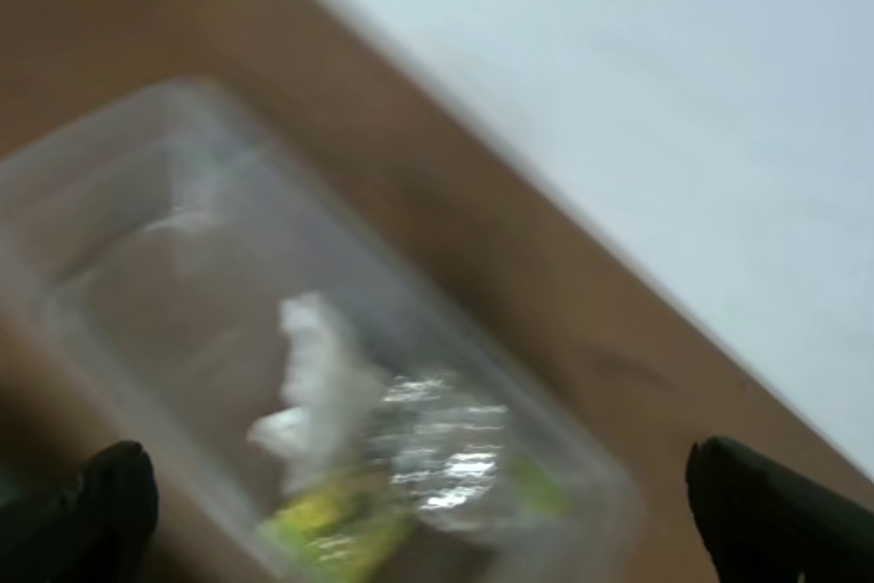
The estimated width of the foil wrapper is 0.09 m.
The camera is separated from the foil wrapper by 0.30 m.
